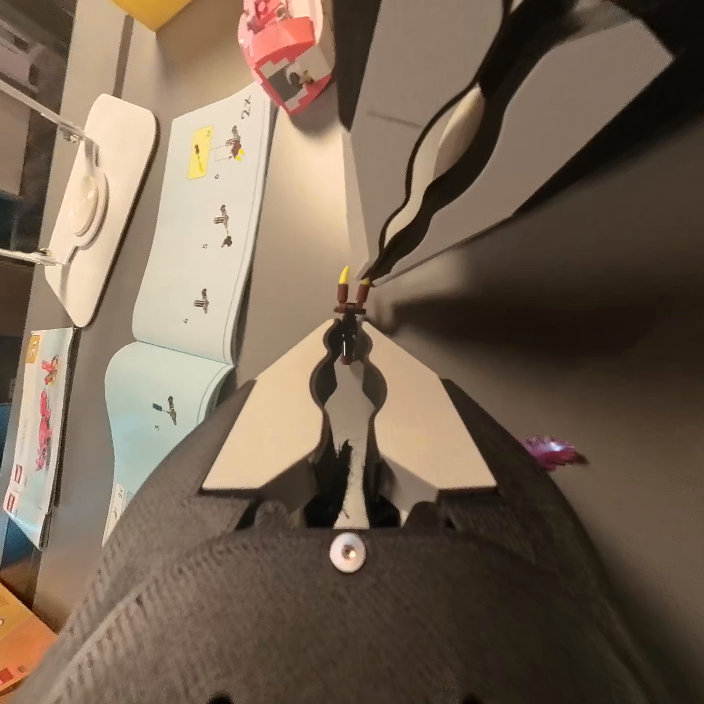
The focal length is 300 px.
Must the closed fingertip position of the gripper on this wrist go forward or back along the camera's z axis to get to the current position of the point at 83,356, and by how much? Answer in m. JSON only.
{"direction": "forward", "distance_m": 0.158}

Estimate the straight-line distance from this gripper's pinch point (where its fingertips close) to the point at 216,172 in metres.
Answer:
0.173

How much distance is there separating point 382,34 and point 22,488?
0.541 meters

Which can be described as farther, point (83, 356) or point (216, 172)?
point (83, 356)

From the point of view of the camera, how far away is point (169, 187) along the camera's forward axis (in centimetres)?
25.2

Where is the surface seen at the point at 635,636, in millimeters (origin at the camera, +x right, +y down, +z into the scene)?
(95, 95, 98)

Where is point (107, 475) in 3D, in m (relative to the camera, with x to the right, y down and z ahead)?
(-0.223, 0.113, 0.270)

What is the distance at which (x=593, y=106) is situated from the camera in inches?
2.79

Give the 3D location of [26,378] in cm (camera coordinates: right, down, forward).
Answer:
(-41.4, 3.4, 37.5)

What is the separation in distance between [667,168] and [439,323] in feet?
0.303

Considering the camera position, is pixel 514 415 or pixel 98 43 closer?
pixel 514 415

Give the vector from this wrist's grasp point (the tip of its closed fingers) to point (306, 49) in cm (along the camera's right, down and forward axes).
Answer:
(-2.4, -14.4, 0.3)

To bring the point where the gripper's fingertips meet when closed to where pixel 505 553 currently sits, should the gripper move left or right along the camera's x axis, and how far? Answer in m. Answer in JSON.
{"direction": "right", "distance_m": 0.026}

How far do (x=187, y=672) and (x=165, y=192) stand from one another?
0.314m

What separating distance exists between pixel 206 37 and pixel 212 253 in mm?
188

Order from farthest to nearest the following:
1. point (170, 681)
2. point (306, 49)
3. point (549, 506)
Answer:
point (306, 49)
point (549, 506)
point (170, 681)

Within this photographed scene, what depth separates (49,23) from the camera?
67.95 inches

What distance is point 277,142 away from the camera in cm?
19.6

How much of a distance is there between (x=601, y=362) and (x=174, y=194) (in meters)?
0.310

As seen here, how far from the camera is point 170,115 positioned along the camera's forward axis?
0.262m

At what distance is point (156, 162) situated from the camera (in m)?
0.268

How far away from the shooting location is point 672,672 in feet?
0.307

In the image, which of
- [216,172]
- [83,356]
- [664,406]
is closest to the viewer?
[664,406]

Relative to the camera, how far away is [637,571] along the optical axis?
0.099 meters

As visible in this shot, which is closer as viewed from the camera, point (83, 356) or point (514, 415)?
point (514, 415)

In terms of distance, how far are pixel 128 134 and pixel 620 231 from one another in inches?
15.88

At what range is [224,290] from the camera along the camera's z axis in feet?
0.669
